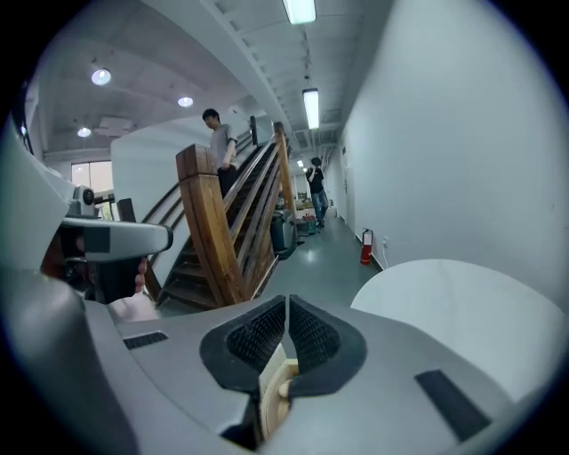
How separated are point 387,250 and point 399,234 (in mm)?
312

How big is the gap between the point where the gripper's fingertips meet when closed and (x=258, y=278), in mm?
1436

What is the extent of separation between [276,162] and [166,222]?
1938 millimetres

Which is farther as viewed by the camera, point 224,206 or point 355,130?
point 355,130

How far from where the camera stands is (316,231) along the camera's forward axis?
327.6 cm

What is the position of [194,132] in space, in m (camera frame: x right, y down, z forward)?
(-1.849, -1.912, 2.001)

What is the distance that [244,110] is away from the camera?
3.681 m

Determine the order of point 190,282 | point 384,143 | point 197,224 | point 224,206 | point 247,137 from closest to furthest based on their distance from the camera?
point 197,224, point 224,206, point 384,143, point 190,282, point 247,137

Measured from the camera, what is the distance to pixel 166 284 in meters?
1.349

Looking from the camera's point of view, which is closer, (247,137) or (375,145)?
(375,145)

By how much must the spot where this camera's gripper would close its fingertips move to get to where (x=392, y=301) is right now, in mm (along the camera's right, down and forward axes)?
(236, 105, 125)

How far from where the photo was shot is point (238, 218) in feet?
3.275

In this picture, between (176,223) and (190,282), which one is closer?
(190,282)

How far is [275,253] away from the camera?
2.087 m

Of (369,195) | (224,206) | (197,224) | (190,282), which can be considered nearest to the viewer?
(197,224)

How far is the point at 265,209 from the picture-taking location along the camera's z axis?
1.817 meters

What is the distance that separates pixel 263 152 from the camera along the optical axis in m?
1.492

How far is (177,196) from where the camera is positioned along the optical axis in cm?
173.7

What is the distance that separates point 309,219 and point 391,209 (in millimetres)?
2035

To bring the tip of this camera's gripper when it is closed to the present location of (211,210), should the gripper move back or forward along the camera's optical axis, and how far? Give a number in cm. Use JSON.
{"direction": "forward", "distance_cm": 53.3}

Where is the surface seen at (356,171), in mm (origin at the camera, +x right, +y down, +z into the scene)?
(1186, -1026, 2107)

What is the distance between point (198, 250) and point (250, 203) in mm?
605

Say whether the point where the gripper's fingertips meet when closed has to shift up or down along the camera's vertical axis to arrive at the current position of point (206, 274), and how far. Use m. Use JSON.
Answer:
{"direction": "down", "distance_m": 0.219}

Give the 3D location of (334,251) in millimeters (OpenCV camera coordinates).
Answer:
(783, 374, 2185)

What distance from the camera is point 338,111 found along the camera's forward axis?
2236mm

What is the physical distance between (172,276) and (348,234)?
330.3cm

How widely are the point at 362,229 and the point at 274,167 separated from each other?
1.750 m
